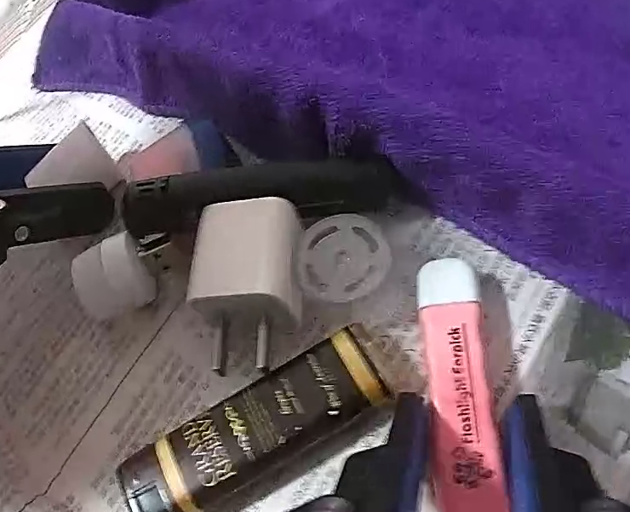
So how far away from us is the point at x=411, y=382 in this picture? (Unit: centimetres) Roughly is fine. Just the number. 13
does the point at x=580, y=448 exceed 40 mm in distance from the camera yep
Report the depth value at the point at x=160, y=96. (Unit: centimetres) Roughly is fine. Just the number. 20
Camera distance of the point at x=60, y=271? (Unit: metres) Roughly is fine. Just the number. 0.18
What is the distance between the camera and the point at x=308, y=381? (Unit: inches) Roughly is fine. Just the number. 5
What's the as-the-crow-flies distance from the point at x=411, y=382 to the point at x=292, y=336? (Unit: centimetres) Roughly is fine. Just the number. 4
